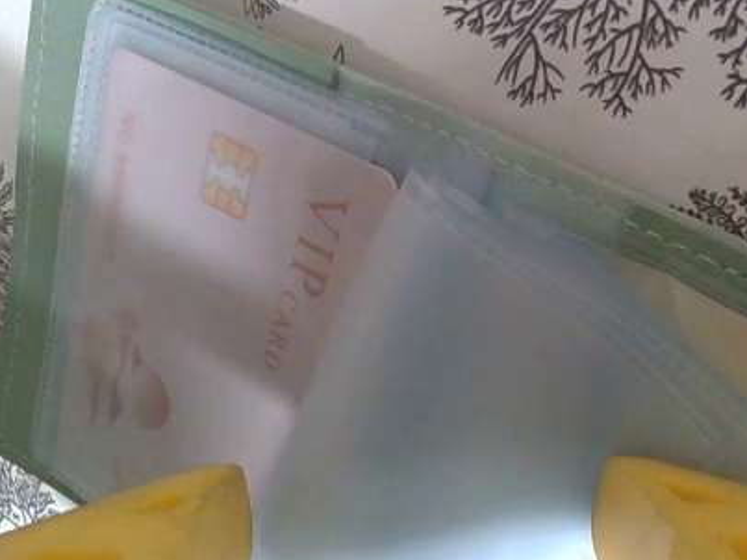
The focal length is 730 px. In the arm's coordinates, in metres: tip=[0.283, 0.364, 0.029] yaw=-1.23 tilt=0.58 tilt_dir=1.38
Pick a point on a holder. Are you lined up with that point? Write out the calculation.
Holder: at (43, 145)
Where the gripper would land: (444, 477)
Offset right in the picture ≈ -0.077 m
Offset up in the picture ≈ 0.043 m
Picture right, in the arm's axes = (cos(yaw), sin(yaw)) = (cos(-1.23), sin(-1.23)) = (0.334, -0.942)
Picture up, in the arm's axes = (-sin(yaw), cos(yaw)) = (0.942, 0.334)
Move = offset right × picture right + offset up × picture up = -0.077 × (0.334, -0.942) + 0.043 × (0.942, 0.334) = (0.015, 0.087) m
New position = tip + move = (0.283, 0.364) + (0.015, 0.087) = (0.298, 0.451) m
Distance to move = √(0.015² + 0.087²) = 0.088 m
Lined up (within 0.02 m)? 0.088 ≥ 0.02, so no
